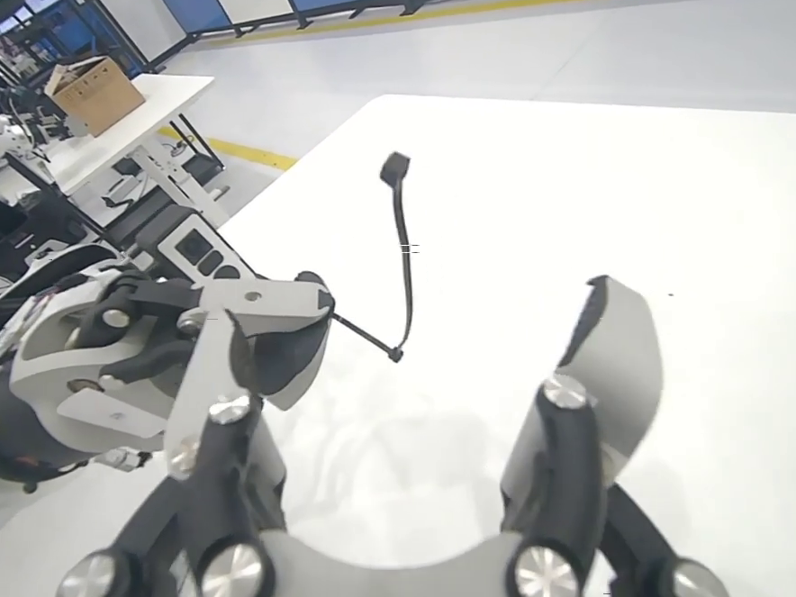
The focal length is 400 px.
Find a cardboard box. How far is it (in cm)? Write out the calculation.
Location: (95, 92)
Edges: (66, 112), (120, 68)
Apparent size = √((120 − 66)² + (112 − 68)²) = 70 px
Physical size ≈ 22.4 cm
Depth = focal length × physical size ÷ apparent size = 400 × 22.4 ÷ 70 = 128.0 cm
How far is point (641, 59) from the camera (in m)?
1.578
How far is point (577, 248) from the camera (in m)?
0.344
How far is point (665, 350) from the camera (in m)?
0.272
